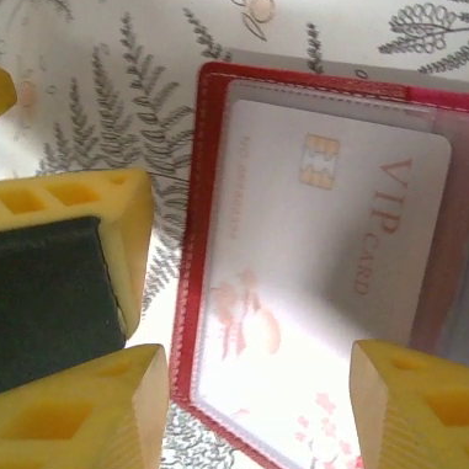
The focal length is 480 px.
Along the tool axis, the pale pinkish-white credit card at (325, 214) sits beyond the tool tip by 0.03 m.
